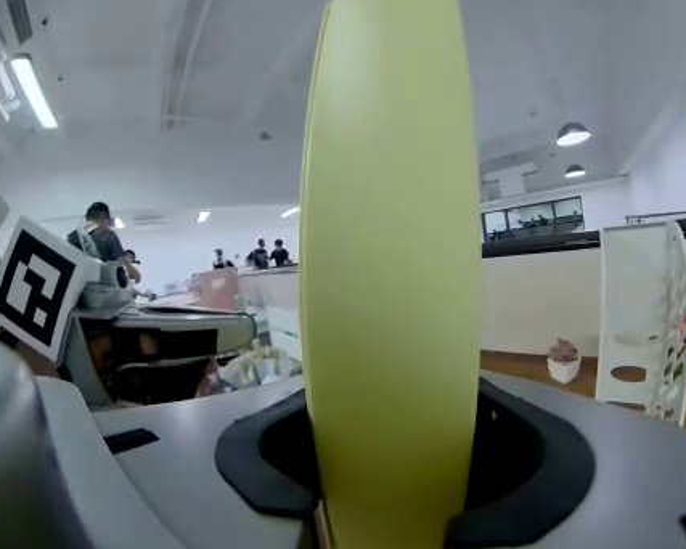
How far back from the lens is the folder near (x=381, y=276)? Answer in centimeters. 6 cm
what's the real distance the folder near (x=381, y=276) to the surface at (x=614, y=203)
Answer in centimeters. 634 cm
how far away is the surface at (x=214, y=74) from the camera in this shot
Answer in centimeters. 228 cm
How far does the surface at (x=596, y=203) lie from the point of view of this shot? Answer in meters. 3.20 m
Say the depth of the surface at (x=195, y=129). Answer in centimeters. 305 cm
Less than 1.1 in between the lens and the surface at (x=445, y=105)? No
